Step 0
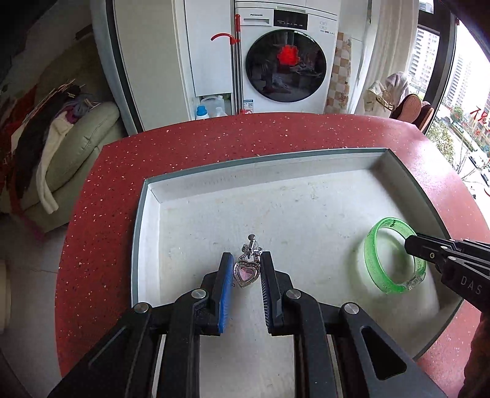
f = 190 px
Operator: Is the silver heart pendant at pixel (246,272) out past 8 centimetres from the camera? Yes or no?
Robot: Yes.
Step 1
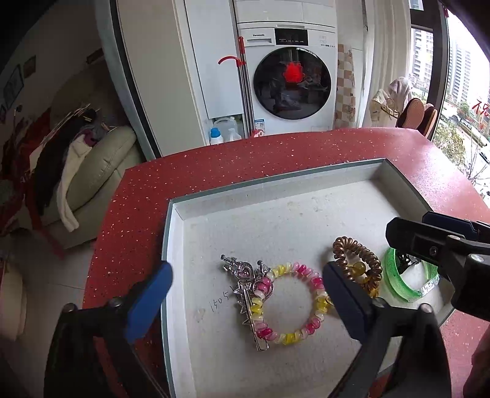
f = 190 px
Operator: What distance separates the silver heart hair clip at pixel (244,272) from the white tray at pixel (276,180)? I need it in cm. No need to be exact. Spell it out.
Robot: Ten centimetres.
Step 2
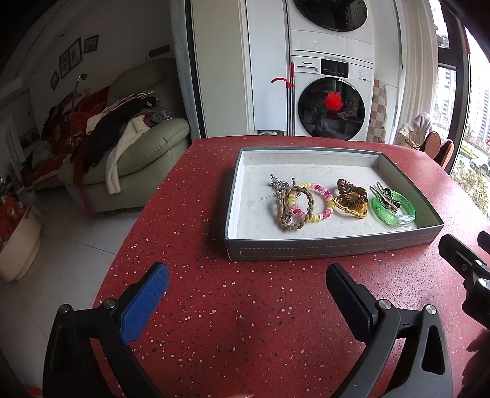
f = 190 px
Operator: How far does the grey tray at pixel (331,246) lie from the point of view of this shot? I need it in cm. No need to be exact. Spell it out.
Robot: Seventeen centimetres.
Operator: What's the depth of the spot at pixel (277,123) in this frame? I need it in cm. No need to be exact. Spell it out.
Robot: One hundred twenty-five centimetres.
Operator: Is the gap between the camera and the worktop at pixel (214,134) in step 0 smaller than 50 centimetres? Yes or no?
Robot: Yes.
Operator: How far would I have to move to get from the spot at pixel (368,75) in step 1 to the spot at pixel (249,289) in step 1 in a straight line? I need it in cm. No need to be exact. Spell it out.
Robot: One hundred sixty-one centimetres.
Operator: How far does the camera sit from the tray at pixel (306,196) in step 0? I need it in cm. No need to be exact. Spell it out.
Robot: Eighteen centimetres.
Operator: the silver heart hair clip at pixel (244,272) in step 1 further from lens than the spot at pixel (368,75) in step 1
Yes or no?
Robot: No.
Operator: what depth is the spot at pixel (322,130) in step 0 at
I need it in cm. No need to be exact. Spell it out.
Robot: Twenty-seven centimetres.
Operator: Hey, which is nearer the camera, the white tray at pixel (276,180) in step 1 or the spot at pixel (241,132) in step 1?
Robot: The white tray at pixel (276,180) in step 1.
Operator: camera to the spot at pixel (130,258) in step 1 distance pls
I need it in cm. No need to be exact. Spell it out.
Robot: Nineteen centimetres.
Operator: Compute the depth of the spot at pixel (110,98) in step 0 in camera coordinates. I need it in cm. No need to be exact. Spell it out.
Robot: Sixty-six centimetres.
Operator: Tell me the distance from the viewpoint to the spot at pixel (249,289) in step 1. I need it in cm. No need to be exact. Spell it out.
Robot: Fifteen centimetres.
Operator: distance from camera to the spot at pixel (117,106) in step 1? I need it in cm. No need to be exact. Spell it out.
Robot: Eighty centimetres.
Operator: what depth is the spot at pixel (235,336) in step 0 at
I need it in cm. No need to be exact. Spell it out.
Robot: Eleven centimetres.
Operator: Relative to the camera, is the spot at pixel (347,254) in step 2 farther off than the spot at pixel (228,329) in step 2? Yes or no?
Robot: Yes.
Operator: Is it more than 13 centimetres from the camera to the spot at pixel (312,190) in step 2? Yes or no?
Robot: Yes.
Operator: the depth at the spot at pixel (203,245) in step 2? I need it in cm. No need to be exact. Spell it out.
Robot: Twenty-one centimetres.
